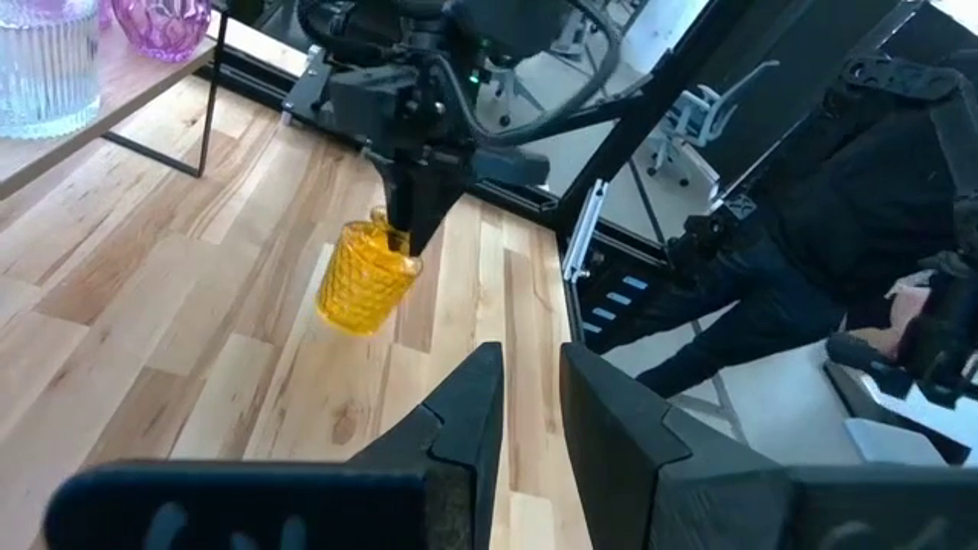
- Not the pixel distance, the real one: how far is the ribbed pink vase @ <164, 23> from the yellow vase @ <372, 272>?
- That's roughly 22.9 cm.
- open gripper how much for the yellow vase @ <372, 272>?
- I'd put it at 6.5 cm.
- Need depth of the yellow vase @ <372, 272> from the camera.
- That's 38.2 cm.
